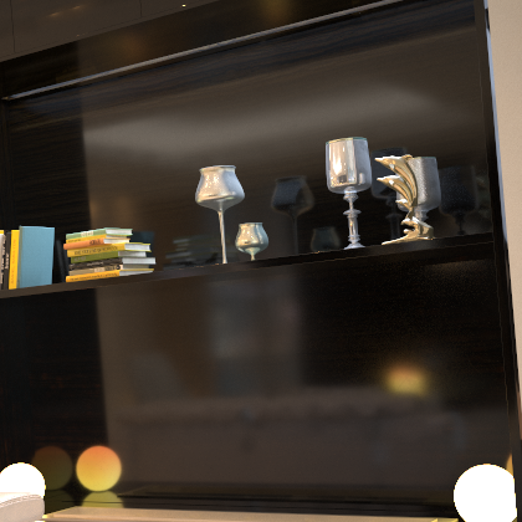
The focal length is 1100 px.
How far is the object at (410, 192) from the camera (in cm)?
359.9
